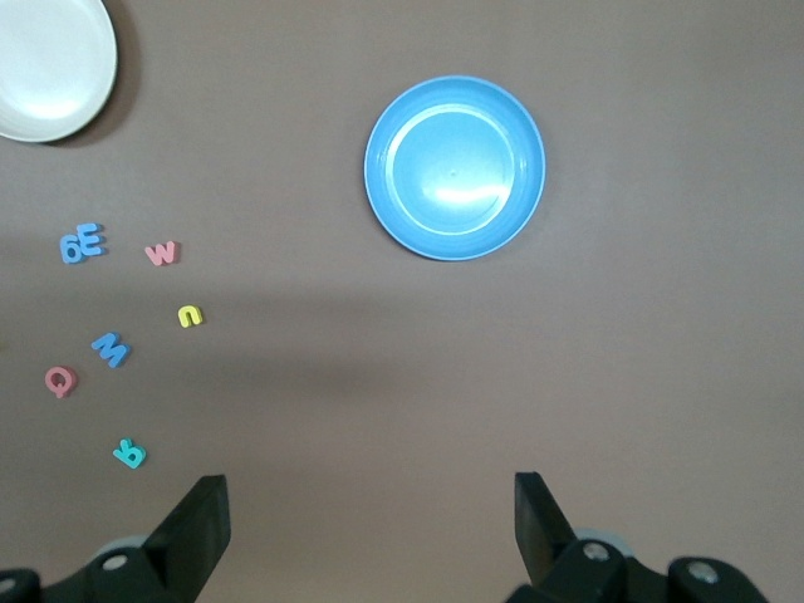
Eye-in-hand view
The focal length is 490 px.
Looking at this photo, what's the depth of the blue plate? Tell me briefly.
Around 547mm.

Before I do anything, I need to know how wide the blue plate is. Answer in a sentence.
It measures about 197mm.

